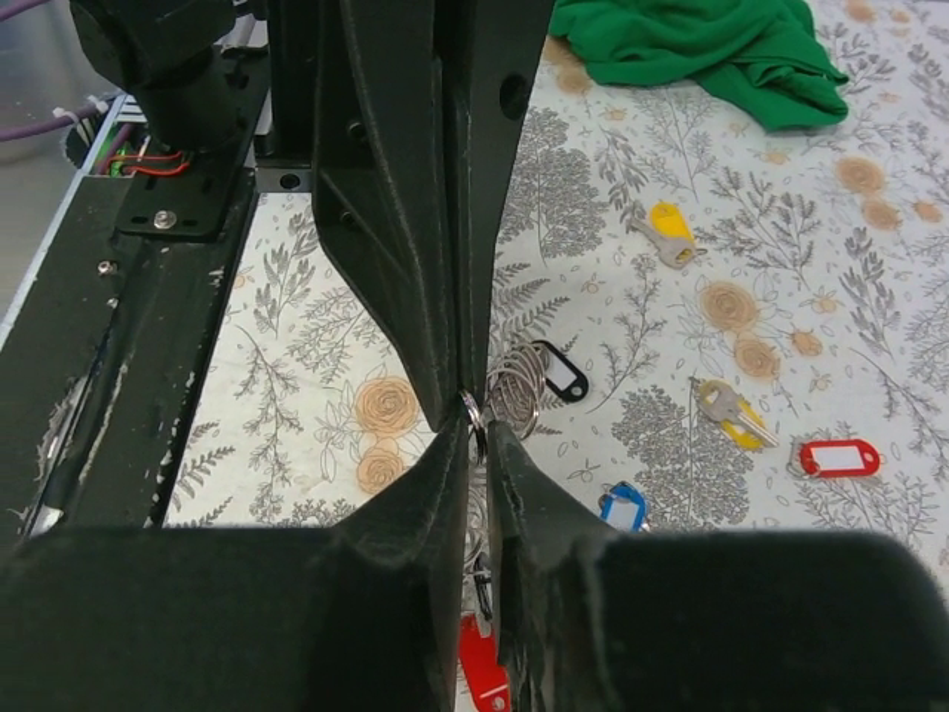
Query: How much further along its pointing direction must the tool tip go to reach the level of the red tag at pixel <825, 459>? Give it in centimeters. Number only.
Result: 9.5
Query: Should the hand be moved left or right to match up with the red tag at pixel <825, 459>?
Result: right
